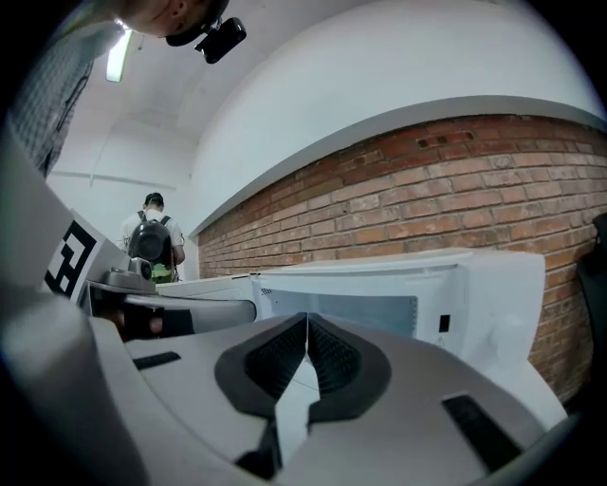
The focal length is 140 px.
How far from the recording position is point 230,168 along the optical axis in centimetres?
84.2

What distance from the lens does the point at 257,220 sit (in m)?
0.875

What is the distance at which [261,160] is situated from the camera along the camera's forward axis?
2.086 feet

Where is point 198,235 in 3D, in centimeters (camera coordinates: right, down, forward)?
(-150.2, -6.1, 176.7)

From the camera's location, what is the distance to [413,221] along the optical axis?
38.9 centimetres

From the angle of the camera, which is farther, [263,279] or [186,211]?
[186,211]

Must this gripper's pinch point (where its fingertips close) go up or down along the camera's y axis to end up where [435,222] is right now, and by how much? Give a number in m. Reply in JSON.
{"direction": "up", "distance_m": 0.107}

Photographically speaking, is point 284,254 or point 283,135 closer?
point 283,135

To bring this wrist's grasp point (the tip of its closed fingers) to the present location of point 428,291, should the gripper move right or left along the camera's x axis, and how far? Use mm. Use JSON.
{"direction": "right", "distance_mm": 136}

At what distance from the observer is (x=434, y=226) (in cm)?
35.0

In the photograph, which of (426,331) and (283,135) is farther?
(283,135)

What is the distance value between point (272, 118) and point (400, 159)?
0.635 meters

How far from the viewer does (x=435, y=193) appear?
34.7cm

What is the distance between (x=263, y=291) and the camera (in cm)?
29.6

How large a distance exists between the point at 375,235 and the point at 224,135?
1.431m

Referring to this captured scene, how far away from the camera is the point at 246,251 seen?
954 mm

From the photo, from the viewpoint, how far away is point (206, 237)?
60.35 inches

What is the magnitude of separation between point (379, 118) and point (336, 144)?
0.598 ft

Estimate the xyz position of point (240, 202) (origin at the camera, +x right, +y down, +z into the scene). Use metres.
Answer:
(-0.447, -0.260, 0.932)

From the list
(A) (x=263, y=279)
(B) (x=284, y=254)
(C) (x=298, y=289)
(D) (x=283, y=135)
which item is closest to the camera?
(C) (x=298, y=289)

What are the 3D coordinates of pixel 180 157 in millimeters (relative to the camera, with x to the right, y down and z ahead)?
(-1960, -1312, 1656)

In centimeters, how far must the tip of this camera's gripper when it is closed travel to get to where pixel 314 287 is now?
10.6

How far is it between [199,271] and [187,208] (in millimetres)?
919

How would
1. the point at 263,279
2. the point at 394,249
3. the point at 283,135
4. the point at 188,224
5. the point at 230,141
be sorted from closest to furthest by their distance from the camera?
1. the point at 263,279
2. the point at 394,249
3. the point at 283,135
4. the point at 230,141
5. the point at 188,224

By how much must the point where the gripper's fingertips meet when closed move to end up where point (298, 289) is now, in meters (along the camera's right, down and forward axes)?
(-0.004, 0.026, 0.120)

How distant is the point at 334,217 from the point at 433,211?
35.0cm

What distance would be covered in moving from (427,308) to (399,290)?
3.7 cm
